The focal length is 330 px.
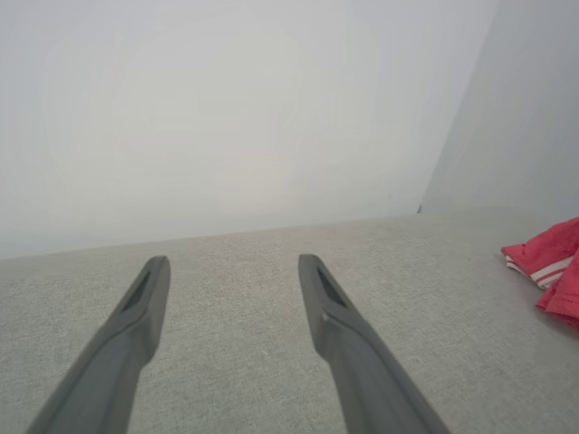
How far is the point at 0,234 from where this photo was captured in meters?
0.397

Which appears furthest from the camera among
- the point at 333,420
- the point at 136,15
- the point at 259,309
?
the point at 136,15

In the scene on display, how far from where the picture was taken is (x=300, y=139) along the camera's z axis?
542mm

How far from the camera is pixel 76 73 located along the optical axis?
13.85 inches

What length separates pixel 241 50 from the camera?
1.412 ft

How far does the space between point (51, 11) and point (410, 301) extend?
0.471m

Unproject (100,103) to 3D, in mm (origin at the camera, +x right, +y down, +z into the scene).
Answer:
(-241, -146, 381)

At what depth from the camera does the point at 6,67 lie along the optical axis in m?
0.315

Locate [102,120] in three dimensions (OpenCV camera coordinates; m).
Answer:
(-0.244, -0.128, 0.391)

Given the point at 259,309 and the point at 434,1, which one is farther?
the point at 434,1

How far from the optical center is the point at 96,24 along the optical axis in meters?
0.335

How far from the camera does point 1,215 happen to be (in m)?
0.386

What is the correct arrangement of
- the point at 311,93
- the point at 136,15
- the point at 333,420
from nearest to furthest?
the point at 333,420 < the point at 136,15 < the point at 311,93

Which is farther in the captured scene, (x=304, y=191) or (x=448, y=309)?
(x=304, y=191)

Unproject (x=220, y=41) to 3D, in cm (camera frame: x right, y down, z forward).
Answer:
(-9.0, -23.2, 41.1)

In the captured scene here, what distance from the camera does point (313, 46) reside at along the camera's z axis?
47.5 cm

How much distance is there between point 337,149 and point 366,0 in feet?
0.740

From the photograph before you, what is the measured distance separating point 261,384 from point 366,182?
51.1 cm

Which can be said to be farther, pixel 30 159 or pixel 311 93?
pixel 311 93

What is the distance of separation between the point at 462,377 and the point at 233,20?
44.3cm

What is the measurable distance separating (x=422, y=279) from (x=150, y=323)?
30.7 cm

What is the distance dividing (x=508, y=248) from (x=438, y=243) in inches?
2.71

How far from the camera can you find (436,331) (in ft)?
0.902
